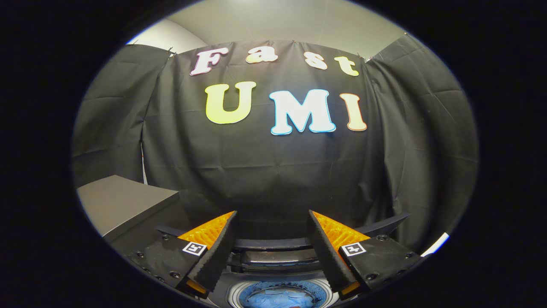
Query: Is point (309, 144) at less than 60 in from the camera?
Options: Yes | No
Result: Yes
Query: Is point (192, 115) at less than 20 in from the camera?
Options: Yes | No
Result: No
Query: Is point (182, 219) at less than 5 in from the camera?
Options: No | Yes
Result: No
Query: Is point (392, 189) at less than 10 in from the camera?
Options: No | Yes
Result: No
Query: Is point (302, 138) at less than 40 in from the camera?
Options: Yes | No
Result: Yes
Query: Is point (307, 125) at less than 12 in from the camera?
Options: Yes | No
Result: No
